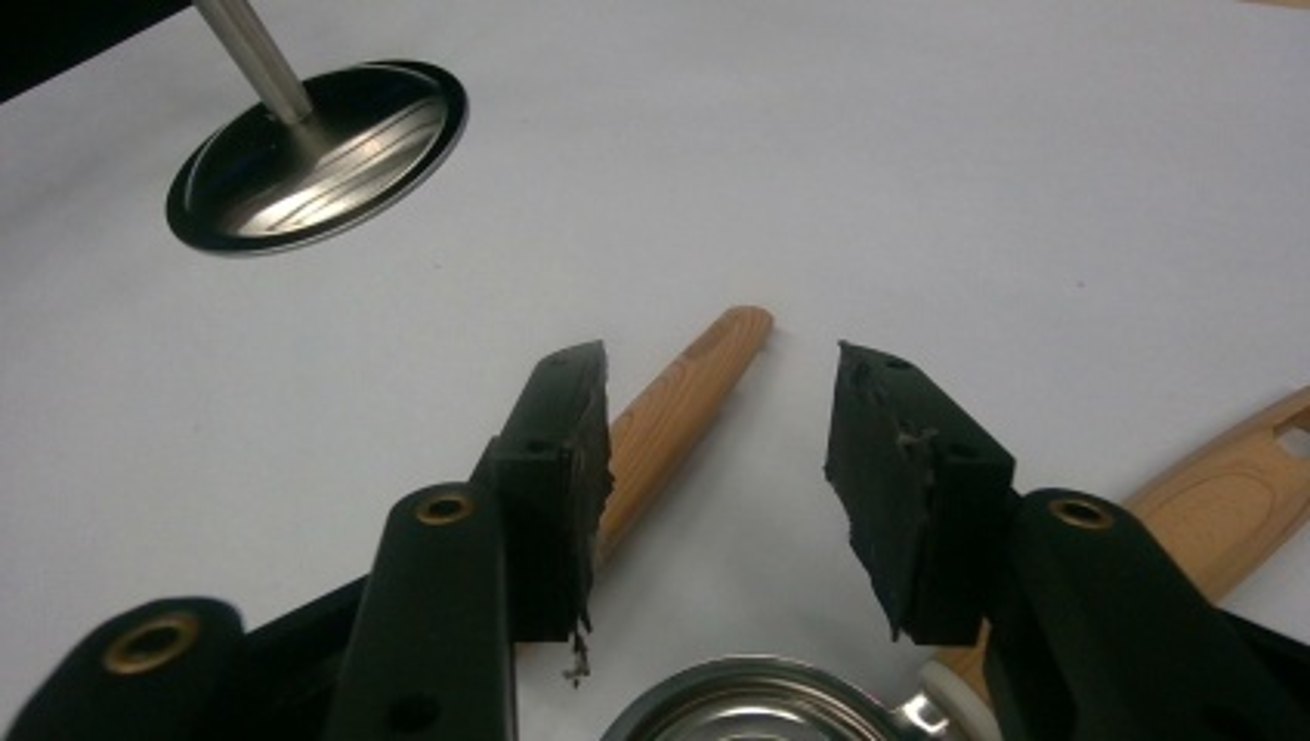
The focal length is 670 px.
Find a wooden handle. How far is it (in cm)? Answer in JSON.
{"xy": [656, 430], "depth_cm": 16.8}
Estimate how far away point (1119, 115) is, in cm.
23.4
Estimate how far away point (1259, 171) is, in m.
0.208
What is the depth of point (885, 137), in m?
0.250
